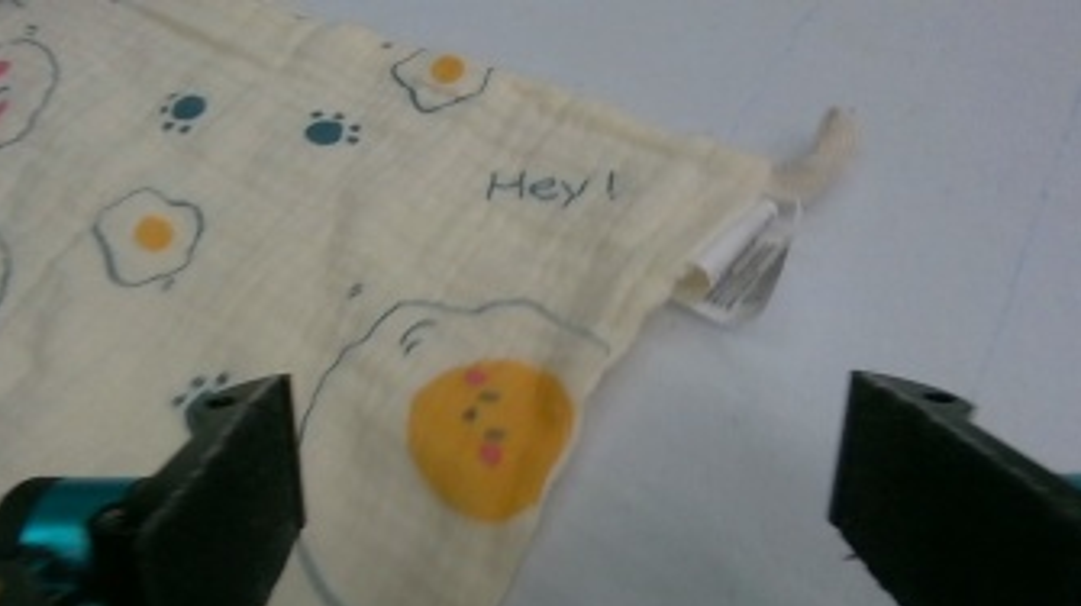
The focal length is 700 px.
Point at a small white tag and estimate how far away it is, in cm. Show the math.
Pixel: (727, 288)
Opposite edges: (718, 242), (775, 279)
Size in pixels = sqrt((775 - 718)^2 + (279 - 242)^2) = 68 px
Physical size ≈ 1.5 cm
Depth = focal length * physical size / size in pixels = 700 * 1.5 / 68 = 15.4 cm
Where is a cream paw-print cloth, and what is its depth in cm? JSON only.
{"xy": [162, 201], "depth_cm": 18.7}
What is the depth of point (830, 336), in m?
0.149
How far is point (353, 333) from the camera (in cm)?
16.0
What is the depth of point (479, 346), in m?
0.156
